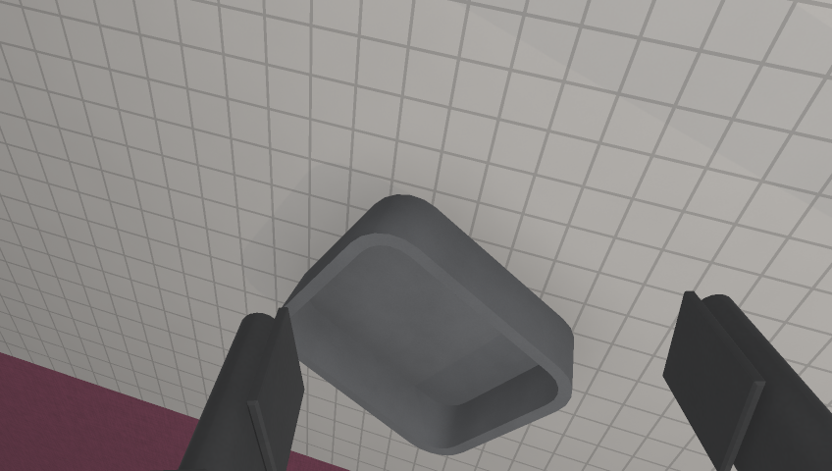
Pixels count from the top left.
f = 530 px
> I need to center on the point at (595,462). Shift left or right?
right
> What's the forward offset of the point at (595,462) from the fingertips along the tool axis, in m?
0.132m
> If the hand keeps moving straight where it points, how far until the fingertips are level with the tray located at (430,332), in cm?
15.0cm
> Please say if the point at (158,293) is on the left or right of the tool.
left
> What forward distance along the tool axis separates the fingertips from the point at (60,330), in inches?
9.6in
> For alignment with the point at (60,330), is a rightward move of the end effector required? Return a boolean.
false
